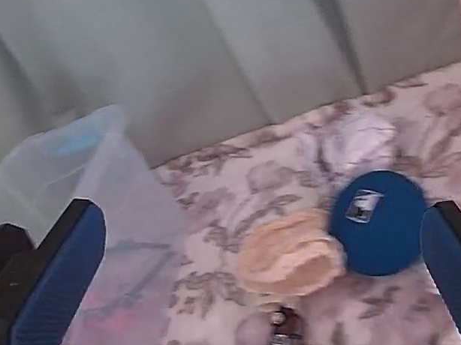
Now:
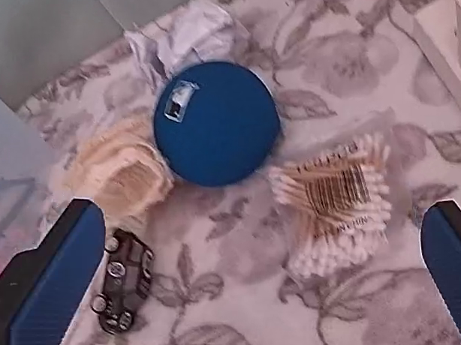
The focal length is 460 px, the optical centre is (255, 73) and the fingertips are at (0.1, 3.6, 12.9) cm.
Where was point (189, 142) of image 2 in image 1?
[362, 239]
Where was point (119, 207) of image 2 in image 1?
[286, 287]
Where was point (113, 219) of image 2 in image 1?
[278, 297]
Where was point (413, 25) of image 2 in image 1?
out of view
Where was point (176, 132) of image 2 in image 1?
[355, 232]
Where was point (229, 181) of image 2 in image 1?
[387, 272]
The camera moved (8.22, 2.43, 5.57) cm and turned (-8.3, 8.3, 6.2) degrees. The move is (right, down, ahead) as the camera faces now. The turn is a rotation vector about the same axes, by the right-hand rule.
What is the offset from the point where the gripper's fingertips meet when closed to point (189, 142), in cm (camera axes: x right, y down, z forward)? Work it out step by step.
Same point in image 1: (362, 239)
Lens distortion: too large to triangulate
Estimated depth ≈ 26.4 cm
Right of the camera = (x - centre x) · depth / focal length = (189 - 255) · 26.4 / 460 = -3.8 cm
Down from the camera = (y - centre y) · depth / focal length = (142 - 73) · 26.4 / 460 = 4.0 cm
From the fingertips = (right, down, depth) - fingertips = (-3.8, 4.0, 26.4) - (0.1, 3.6, 12.9) = (-3.9, 0.4, 13.5) cm
Between the fingers? no
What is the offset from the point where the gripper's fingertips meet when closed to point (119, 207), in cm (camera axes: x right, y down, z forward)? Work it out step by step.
Same point in image 1: (286, 287)
Lens distortion: too large to triangulate
Estimated depth ≈ 28.1 cm
Right of the camera ≈ -8.8 cm
Down from the camera ≈ 8.7 cm
From the fingertips = (right, down, depth) - fingertips = (-8.8, 8.7, 28.1) - (0.1, 3.6, 12.9) = (-8.9, 5.1, 15.2) cm
Between the fingers? no
